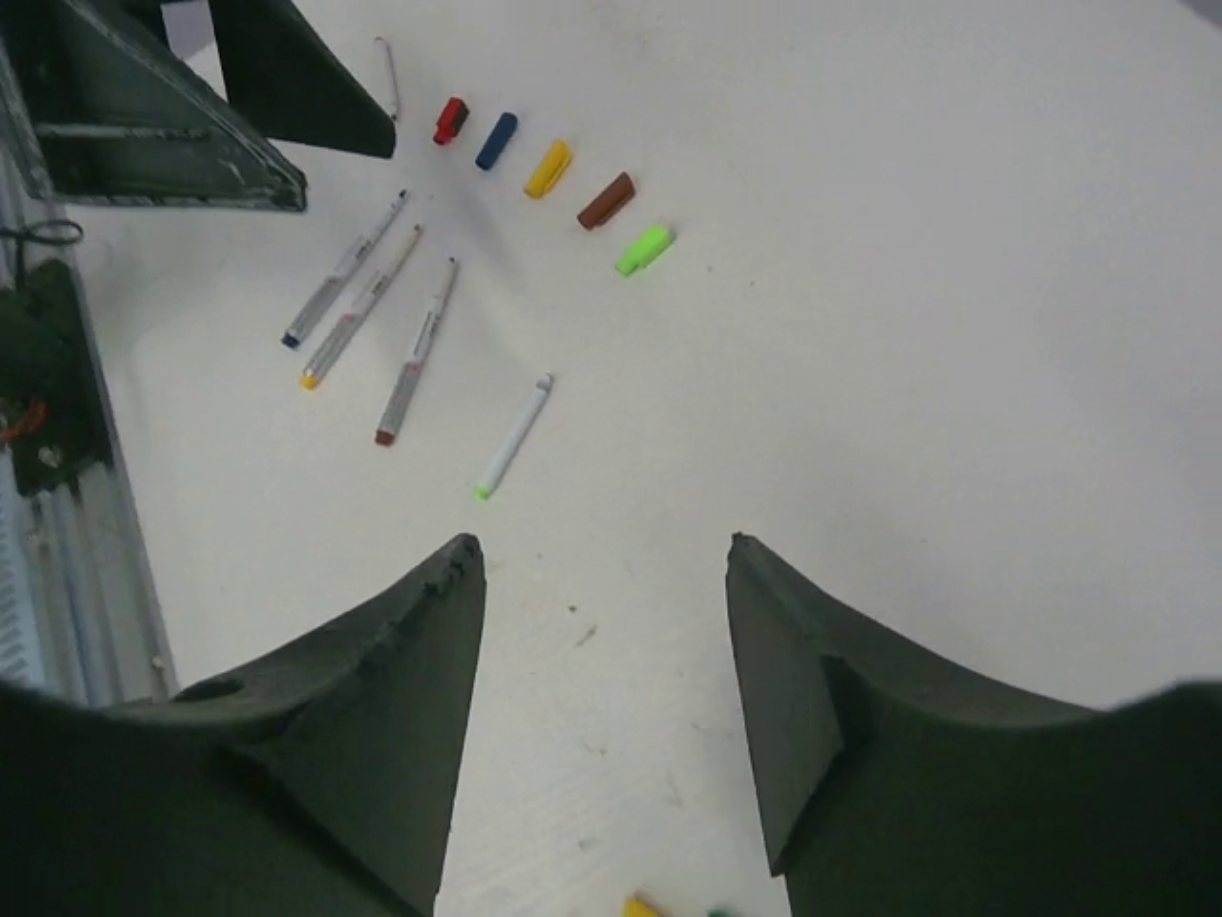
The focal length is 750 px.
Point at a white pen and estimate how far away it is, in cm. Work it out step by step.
Position in the image: (350, 323)
Opposite edges: (303, 387), (419, 226)
Size in the image = sqrt((419 - 303)^2 + (387 - 226)^2) = 198 px
Physical size: about 13.3 cm
Depth = focal length * physical size / size in the image = 750 * 13.3 / 198 = 50.4 cm
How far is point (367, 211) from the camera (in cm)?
52.1
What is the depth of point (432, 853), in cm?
10.9
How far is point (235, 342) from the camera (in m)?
0.51
